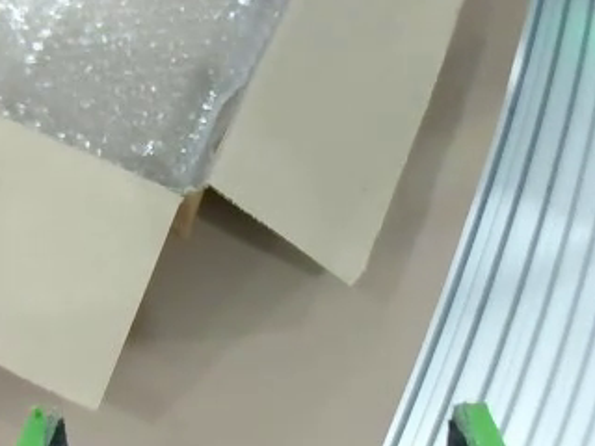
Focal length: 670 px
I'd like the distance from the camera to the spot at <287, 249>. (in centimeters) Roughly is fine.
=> 41 centimeters
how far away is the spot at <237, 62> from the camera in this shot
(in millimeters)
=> 401 millimeters
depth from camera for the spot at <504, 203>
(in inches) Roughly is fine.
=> 24 inches
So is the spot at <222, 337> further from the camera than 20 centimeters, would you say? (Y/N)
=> Y
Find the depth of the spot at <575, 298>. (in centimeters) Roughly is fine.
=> 60 centimeters
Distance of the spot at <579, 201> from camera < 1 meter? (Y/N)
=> Y
